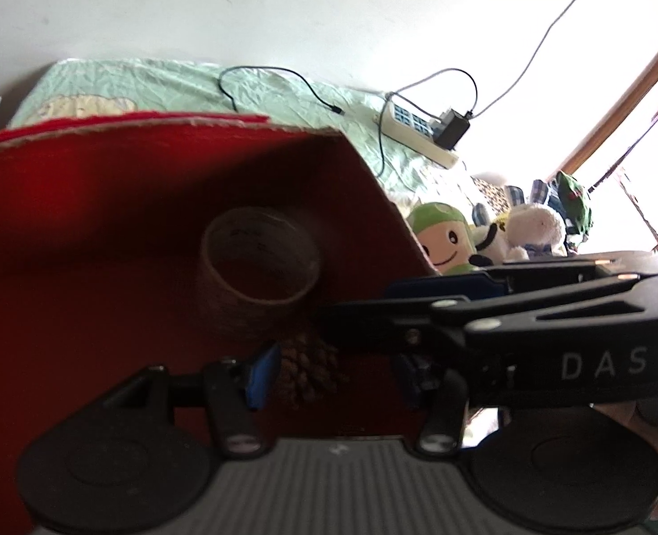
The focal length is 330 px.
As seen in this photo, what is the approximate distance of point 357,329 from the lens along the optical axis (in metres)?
0.116

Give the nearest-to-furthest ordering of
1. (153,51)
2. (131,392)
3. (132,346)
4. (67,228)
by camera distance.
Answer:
(131,392), (67,228), (132,346), (153,51)

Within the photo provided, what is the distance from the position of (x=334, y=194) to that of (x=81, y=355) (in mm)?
207

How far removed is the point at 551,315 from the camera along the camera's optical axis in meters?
0.064

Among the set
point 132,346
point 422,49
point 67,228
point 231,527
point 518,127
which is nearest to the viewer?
point 231,527

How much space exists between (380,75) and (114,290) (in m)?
0.617

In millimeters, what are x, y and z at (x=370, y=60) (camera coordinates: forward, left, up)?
(555, -77, 402)

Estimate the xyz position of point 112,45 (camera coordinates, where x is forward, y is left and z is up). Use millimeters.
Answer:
(347, 341, 341)

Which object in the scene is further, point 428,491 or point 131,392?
point 131,392

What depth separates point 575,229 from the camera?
89.9cm

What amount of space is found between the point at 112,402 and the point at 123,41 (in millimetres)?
542

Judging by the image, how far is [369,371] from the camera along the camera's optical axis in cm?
19.9

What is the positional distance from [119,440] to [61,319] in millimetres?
187

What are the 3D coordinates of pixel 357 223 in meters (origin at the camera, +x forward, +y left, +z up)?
(0.209, -0.018, 0.028)

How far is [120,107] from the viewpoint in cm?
31.2

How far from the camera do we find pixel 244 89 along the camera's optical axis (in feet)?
1.452

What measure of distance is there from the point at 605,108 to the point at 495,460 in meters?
1.462

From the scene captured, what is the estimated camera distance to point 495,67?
0.630 meters

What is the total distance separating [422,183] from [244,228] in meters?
0.333

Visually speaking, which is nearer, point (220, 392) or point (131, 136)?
point (220, 392)

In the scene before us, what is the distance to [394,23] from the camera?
489mm

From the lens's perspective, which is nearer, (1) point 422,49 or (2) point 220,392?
(2) point 220,392

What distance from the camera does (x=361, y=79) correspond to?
0.588 metres
